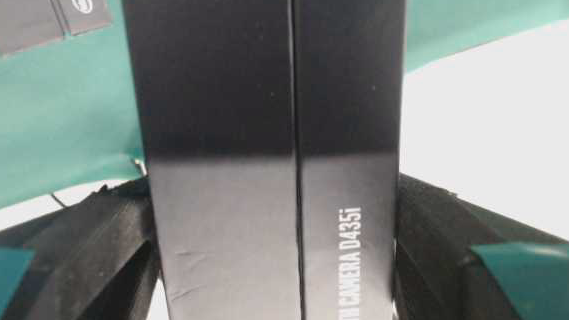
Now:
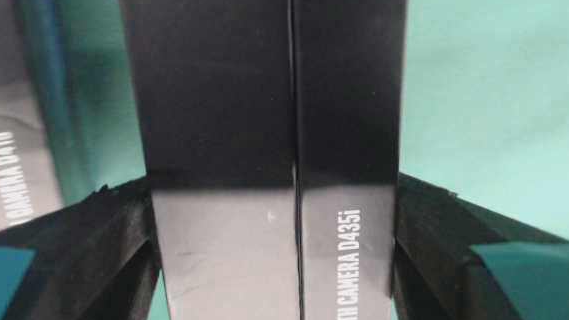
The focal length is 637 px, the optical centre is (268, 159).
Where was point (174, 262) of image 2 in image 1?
moved
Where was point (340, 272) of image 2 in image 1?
moved
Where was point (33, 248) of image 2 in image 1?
on the gripper
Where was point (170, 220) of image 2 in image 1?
moved
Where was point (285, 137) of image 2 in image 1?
moved
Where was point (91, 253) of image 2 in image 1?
on the gripper
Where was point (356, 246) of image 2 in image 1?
moved
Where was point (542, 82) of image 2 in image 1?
out of view
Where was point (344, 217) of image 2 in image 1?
moved
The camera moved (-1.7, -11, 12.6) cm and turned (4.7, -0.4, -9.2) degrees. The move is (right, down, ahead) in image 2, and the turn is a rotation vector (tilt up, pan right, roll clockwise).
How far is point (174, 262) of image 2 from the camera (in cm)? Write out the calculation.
In image 1: it moved, so can't triangulate
Depth by eye: about 13.9 cm
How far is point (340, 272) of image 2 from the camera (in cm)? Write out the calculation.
In image 1: it moved, so can't triangulate
Depth by eye: about 14.2 cm
